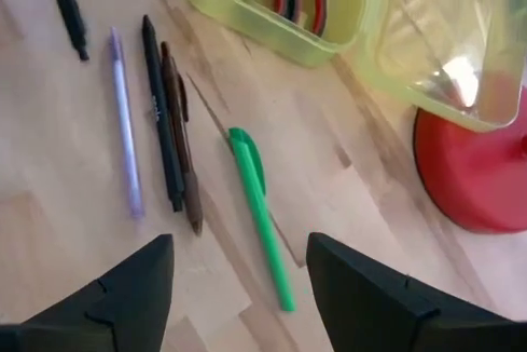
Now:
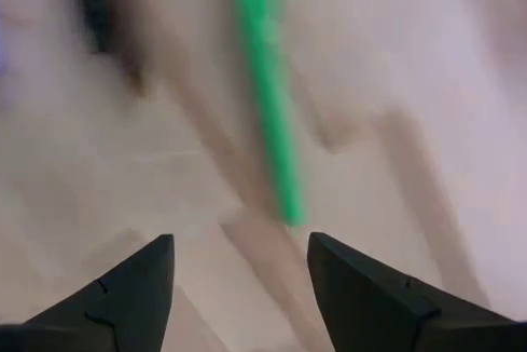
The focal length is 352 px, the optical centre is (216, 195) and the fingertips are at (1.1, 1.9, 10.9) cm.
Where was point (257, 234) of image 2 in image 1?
[261, 321]
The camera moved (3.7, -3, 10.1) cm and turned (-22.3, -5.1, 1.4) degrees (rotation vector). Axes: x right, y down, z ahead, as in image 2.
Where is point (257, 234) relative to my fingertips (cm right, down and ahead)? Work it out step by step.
In image 1: (261, 321)
Lens distortion: small
Without the rotation = (261, 321) rotated by (22.3, 5.1, -1.4) degrees = (291, 178)
Disparity in y = 178 - 234 = -56 px
Pixels from centre = 178 - 195 = -17 px
Depth = (focal length * move down - pixels from centre * move ahead) / disparity = (352 * (-3) - (-17) * 10.1) / (-56) = (-1056 - (-171.7)) / (-56) = -884.3 / (-56) = 15.8 cm
Right of the camera = (x - centre x) * depth / focal length = (257 - 216) * 15.8 / 352 = 1.8 cm
Down from the camera = (y - centre y) * depth / focal length = (234 - 195) * 15.8 / 352 = 1.8 cm
From the fingertips = (right, down, depth) - fingertips = (1.8, 1.8, 15.8) - (1.1, 1.9, 10.9) = (0.7, -0.1, 4.9) cm
Between the fingers? no
